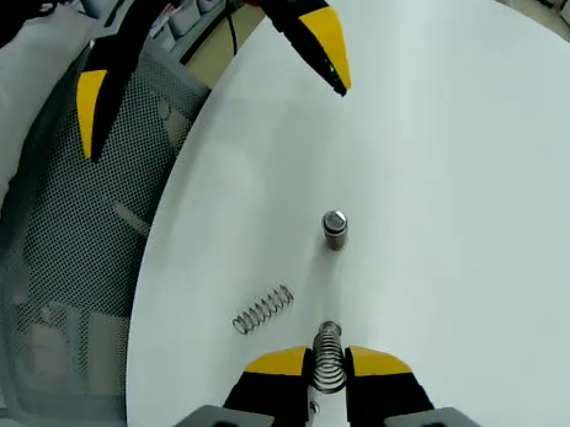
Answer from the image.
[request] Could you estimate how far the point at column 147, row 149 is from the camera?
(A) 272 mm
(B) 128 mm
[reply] (A)
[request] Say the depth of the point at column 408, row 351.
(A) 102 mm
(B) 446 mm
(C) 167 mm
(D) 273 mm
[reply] (C)
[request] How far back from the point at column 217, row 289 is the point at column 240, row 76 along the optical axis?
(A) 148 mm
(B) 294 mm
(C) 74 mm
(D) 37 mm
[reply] (C)
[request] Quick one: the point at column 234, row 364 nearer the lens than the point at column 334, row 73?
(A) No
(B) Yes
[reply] (A)
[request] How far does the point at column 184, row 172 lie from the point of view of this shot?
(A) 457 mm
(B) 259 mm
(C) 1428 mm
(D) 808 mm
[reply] (B)
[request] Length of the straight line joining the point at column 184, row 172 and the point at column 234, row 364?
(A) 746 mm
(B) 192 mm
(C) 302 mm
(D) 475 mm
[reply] (B)
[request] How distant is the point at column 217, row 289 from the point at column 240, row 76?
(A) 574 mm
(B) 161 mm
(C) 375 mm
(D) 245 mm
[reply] (D)
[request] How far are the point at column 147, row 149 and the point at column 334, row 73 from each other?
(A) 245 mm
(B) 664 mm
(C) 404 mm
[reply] (A)
